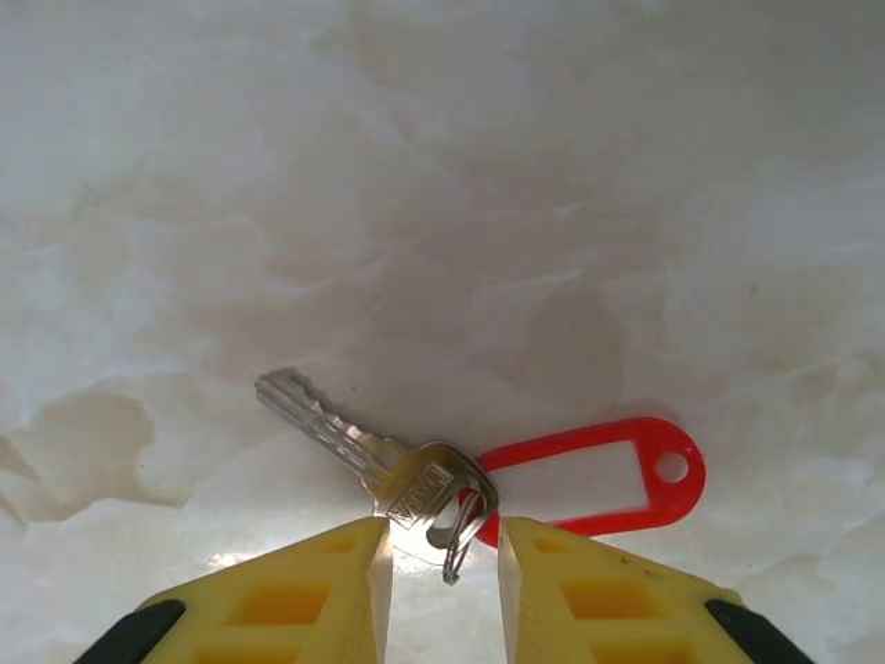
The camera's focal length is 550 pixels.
Pushing it toward the image centre, which direction does the red tag seen at x=598, y=477 go: left or right?
=> left
If the red tag seen at x=598, y=477 were shoved straight toward the red-tagged key seen at x=362, y=446, which way would it slide in the camera's view, left or right?
=> left
